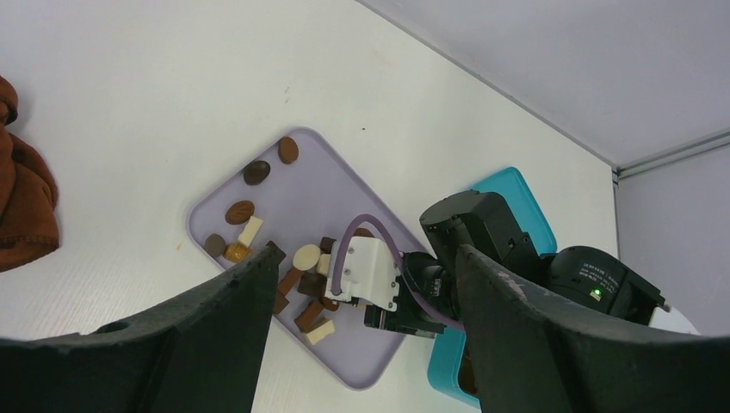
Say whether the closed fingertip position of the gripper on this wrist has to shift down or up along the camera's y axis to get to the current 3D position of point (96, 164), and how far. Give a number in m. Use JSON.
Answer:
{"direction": "up", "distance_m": 0.064}

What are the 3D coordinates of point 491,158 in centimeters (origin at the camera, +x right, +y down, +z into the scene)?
(22.8, -9.2, 69.8)

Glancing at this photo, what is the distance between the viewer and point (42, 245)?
0.34 m

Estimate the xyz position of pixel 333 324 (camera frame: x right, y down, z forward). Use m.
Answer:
(-0.046, 0.146, 0.464)

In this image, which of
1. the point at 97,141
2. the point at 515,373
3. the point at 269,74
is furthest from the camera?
the point at 269,74

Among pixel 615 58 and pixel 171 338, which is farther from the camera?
pixel 615 58

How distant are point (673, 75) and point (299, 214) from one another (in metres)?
0.73

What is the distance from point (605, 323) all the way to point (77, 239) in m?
0.45

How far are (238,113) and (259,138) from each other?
0.04 meters

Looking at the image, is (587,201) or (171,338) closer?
(171,338)

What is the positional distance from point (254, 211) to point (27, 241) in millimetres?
208

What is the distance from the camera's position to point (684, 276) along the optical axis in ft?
2.50

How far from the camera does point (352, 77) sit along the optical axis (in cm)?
59.2

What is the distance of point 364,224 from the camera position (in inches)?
20.29

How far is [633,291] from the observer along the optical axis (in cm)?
25.4

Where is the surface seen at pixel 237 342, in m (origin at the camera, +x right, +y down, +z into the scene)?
(-0.036, 0.037, 0.101)

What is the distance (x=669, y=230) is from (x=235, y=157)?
2.991ft

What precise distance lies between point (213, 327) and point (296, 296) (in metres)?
0.37

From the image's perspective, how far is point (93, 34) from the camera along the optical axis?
16.70 inches

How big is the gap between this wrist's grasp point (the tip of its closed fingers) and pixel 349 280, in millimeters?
189

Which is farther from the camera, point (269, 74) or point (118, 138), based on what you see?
point (269, 74)

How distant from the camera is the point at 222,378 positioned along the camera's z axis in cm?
9.1

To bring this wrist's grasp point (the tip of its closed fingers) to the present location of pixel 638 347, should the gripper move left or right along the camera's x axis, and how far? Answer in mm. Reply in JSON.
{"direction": "right", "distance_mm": 37}

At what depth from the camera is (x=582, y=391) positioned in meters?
0.06

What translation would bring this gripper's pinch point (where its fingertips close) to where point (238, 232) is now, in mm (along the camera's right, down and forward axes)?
(-154, 11, 288)

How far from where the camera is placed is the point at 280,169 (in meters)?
0.49

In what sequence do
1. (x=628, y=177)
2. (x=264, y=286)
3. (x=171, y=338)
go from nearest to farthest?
(x=171, y=338) < (x=264, y=286) < (x=628, y=177)
